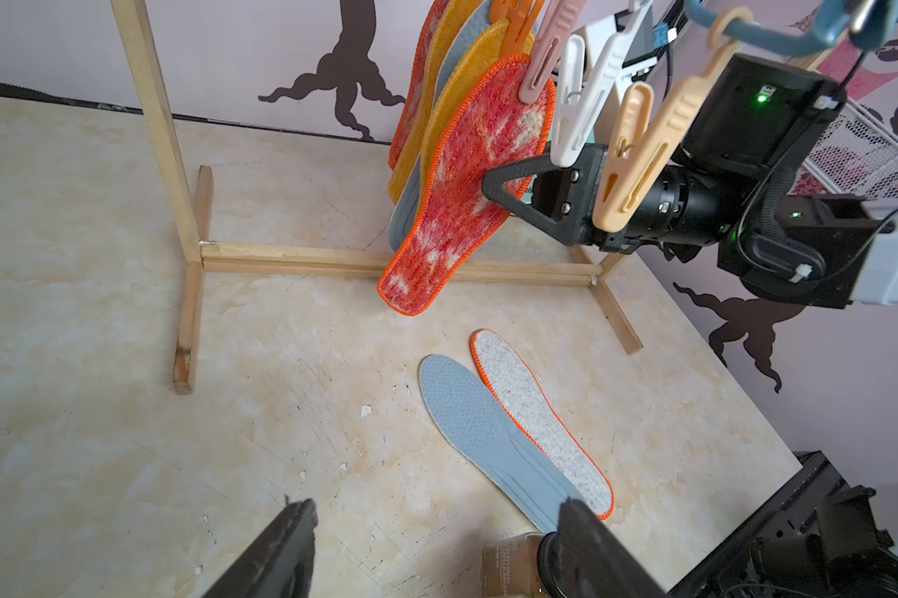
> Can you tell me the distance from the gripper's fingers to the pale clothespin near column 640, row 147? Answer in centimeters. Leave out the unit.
22.4
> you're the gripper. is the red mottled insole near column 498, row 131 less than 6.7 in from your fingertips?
No
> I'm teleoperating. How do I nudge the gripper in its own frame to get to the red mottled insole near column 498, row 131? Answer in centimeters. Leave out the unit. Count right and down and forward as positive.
[4.7, -7.9, 22.3]
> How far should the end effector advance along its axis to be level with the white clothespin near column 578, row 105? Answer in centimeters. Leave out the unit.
18.4
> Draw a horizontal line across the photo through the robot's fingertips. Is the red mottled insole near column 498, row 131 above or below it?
Above
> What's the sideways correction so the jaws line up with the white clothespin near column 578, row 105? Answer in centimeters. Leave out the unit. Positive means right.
8.7
